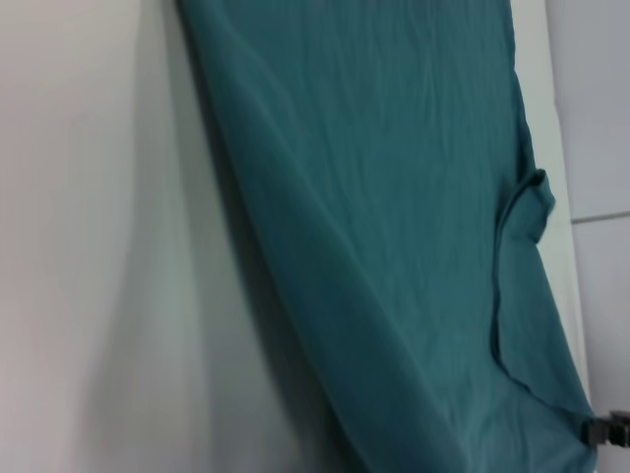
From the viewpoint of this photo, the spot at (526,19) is 0.778 meters away.
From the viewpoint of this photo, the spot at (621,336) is 0.817 meters away.
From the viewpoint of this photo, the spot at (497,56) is 0.588 meters away.
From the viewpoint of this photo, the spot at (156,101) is 0.206 meters away.
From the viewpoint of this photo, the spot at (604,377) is 0.820 meters away.
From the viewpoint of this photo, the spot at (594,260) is 0.850 meters away.
